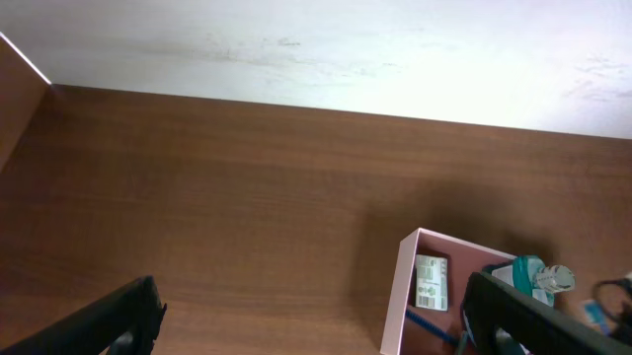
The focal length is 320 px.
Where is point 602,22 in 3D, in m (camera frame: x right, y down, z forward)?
(0.425, -0.233, 0.474)

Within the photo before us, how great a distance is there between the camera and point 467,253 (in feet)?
1.769

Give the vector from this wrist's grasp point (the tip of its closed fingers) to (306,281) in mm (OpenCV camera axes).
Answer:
(-18, 144, 454)

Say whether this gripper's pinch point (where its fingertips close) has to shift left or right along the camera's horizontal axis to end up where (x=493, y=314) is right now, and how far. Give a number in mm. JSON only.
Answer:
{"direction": "right", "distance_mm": 46}

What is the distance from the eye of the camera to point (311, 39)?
54.4 cm

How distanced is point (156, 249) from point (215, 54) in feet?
1.205

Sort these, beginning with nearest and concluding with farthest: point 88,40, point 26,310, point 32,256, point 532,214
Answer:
point 26,310 < point 32,256 < point 88,40 < point 532,214

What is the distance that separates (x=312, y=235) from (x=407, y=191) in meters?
0.209

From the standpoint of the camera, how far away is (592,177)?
0.679 m

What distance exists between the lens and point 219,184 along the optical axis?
0.617m

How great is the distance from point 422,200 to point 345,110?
25.5 centimetres

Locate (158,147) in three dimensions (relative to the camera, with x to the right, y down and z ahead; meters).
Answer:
(-0.321, -0.062, 0.644)

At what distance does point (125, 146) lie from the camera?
2.101 ft

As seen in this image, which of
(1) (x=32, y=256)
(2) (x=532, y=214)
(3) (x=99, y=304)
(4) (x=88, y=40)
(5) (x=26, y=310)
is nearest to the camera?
(3) (x=99, y=304)

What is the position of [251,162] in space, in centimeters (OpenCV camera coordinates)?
(-13.2, -3.2, 64.1)

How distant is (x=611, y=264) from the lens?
0.597 m

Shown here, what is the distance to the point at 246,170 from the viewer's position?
0.634 m

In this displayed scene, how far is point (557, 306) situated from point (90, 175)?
2.918 ft

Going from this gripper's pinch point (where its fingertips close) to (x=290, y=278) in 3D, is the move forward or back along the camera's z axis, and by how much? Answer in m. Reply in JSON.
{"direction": "forward", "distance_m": 0.455}

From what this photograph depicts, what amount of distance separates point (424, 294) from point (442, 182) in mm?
235

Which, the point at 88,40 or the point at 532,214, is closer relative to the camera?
the point at 88,40

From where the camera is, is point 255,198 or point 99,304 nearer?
point 99,304

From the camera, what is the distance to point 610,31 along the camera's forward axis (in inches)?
19.16

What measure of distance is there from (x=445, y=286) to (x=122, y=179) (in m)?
0.616

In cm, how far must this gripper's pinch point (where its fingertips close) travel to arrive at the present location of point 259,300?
47.7

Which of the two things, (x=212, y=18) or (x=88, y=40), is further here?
(x=88, y=40)

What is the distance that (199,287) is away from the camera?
533 millimetres
